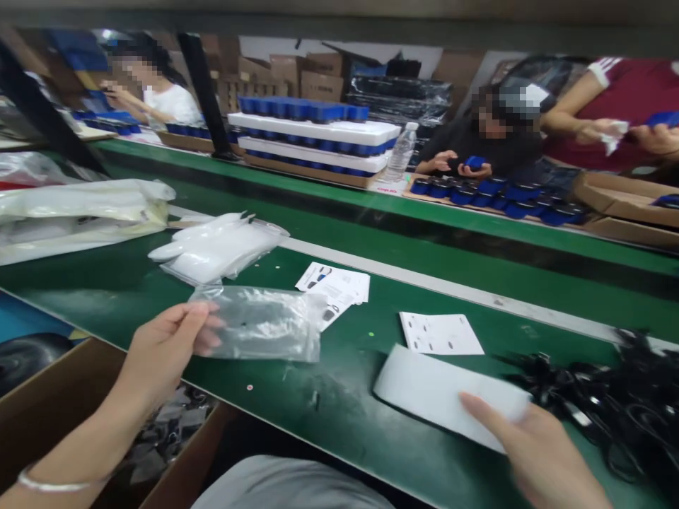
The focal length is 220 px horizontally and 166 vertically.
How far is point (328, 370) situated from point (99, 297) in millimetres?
381

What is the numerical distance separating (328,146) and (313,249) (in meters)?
0.500

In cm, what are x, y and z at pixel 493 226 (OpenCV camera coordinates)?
(45.1, -10.7, 66.7)

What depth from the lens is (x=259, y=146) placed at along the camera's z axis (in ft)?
2.523

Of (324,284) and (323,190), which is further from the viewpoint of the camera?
(323,190)

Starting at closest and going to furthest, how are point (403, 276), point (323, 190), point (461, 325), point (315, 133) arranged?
point (461, 325) → point (403, 276) → point (315, 133) → point (323, 190)

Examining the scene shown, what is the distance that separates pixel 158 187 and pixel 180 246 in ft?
0.864

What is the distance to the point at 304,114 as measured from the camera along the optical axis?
658 millimetres

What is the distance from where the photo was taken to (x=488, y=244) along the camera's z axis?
3.975 ft

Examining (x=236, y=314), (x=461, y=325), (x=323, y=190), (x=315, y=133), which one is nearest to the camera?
(x=236, y=314)

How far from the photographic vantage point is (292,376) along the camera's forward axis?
272mm

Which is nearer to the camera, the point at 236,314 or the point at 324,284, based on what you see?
the point at 236,314

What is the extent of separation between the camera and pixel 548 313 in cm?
39.2

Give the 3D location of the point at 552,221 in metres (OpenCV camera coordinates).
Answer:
(0.634, -0.132, 0.685)

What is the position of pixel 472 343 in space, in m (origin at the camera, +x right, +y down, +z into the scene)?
(0.188, 0.167, 0.322)

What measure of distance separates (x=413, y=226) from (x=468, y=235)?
0.330 meters

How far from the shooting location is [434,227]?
3.663 ft

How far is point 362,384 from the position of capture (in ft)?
0.902

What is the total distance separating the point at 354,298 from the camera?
0.357 meters

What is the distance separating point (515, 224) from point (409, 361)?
2.189ft

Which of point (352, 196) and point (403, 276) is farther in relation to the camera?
point (352, 196)

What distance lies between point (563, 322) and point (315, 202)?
0.888m

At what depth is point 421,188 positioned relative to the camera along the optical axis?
74.2 cm
